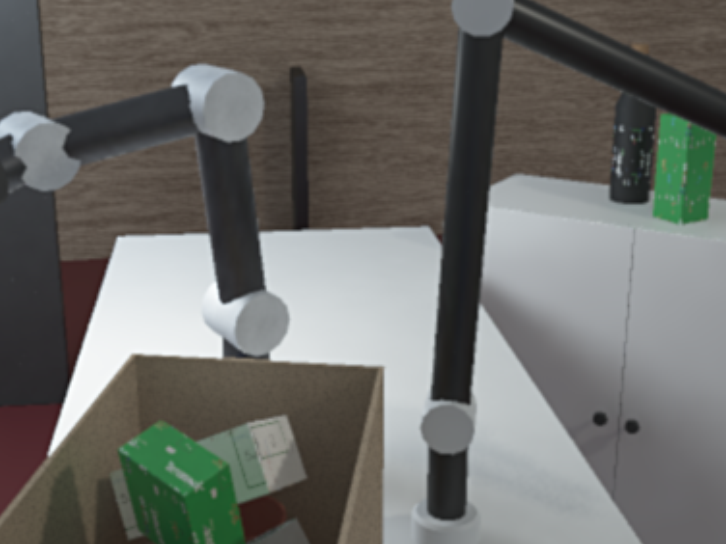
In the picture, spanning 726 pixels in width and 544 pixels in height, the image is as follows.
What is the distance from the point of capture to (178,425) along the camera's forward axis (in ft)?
3.661

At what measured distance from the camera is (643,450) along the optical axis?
2.068 m

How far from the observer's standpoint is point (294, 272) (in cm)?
204.5

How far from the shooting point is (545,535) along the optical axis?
119.7cm

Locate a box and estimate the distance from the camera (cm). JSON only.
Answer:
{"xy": [182, 498], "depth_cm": 82.3}

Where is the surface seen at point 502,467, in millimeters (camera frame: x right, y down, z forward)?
(169, 239, 1339)

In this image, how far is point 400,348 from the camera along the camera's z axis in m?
1.697

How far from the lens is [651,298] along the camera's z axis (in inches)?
77.88

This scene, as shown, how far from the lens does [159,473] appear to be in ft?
2.765

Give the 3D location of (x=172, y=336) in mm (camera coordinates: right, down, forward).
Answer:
(-307, 105, 1734)

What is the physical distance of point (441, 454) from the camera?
1132 mm
